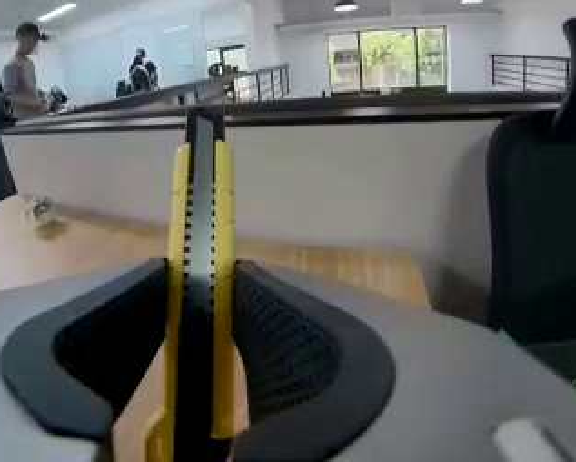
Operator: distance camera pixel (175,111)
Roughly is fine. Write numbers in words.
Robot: twenty-one inches
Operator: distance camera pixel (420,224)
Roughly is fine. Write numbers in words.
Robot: twenty-one inches
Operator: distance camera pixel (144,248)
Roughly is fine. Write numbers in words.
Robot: twenty-two inches
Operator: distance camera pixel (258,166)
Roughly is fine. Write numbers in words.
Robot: twenty inches
